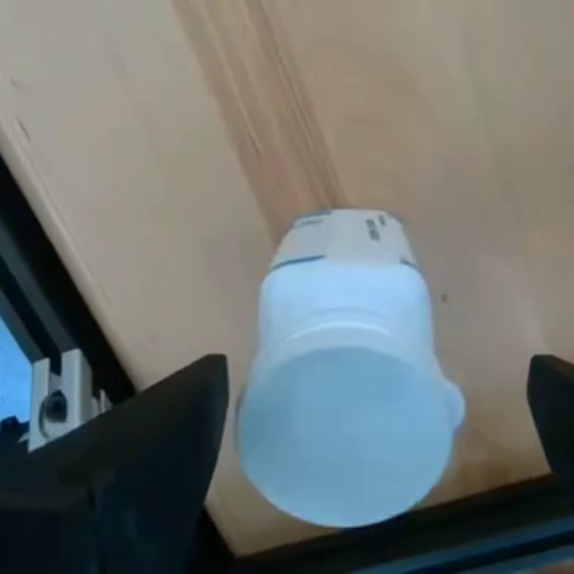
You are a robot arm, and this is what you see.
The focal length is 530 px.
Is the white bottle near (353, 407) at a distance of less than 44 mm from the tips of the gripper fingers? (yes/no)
Yes.

